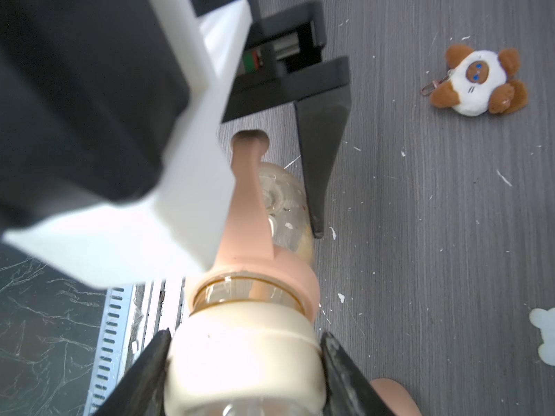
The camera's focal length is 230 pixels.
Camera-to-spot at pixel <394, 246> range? ~30.9 centimeters
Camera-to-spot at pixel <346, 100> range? ~9.5 centimeters
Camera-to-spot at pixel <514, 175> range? ~31.8 centimeters
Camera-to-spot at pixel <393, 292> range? ~30.0 centimeters
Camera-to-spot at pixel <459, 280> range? ~30.0 centimeters
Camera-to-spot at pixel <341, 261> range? ~30.8 centimeters
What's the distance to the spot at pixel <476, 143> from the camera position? ~32.7 centimeters
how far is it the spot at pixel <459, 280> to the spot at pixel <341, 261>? ~13.4 centimeters
